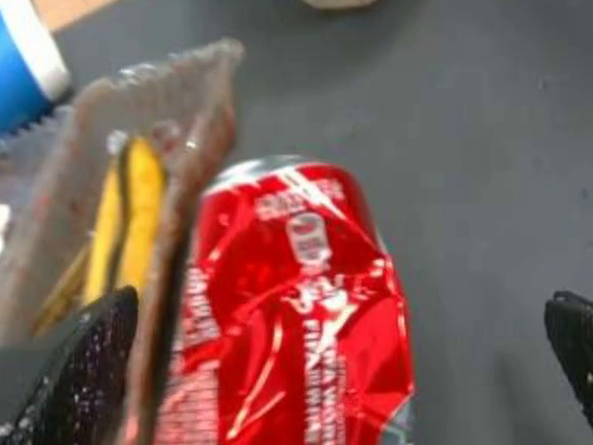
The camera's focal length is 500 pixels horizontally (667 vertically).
Pick the nearer of the tray seen at column 111, row 248 and the point at column 30, row 435. point at column 30, row 435
Straight-line distance, the tray seen at column 111, row 248 to the point at column 30, row 435 in cm? Leave out the unit. 13.1
What's the camera's distance to the point at column 548, row 275 in cm? Leave out the unit. 15.2
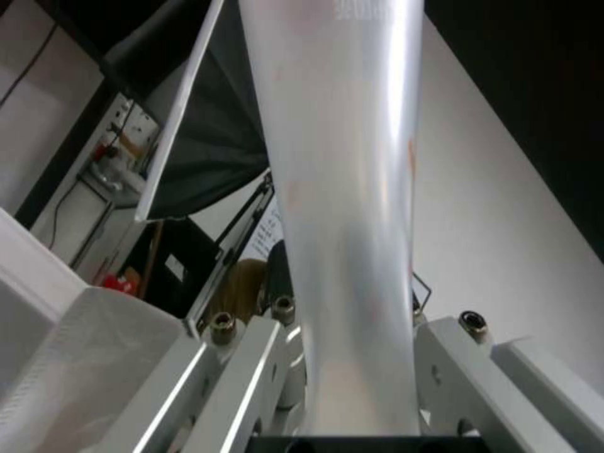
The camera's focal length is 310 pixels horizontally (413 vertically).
Pick the nearer of the point at column 19, row 257 and the point at column 263, row 236. point at column 19, row 257
Straight-line distance, the point at column 265, row 280 to the point at column 263, row 236 in cm? Leave out the unit. 87.8
What's the camera's distance to the point at column 27, row 75 in cm? Leave out the unit. 80.3
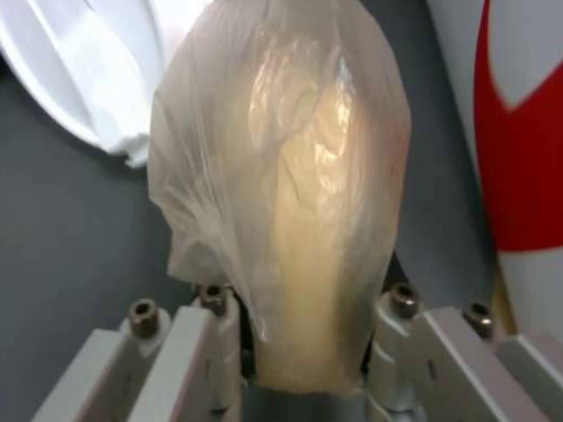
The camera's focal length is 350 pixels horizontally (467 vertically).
Pick the nearer of the point at column 471, row 134 and the point at column 33, row 200. point at column 33, row 200
Straight-line distance, the point at column 101, row 288 to the point at column 124, row 115 in cm? Leave out the unit. 4.7
What's the camera's distance to the point at column 23, row 41 in cm? Leave out the unit. 11.4
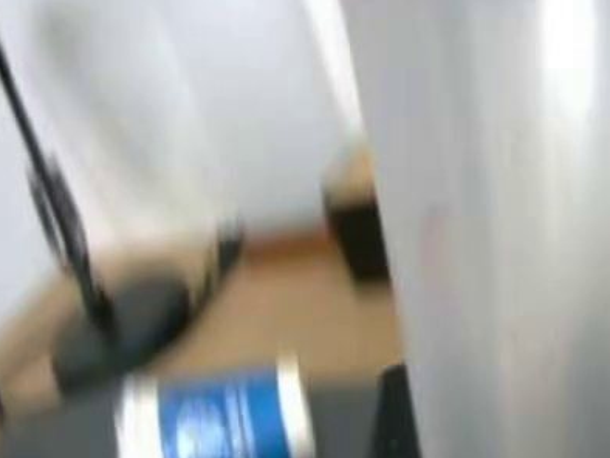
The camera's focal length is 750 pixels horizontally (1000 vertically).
Pick the nearer of the point at column 95, row 130 and the point at column 129, row 307. point at column 129, row 307
Straight-line distance, the point at column 68, row 229 to the point at column 209, row 78 in cm? Leave out the unit. 17.9
What's the camera's distance to the point at column 68, row 229 in cm? Leave out the unit. 79.6
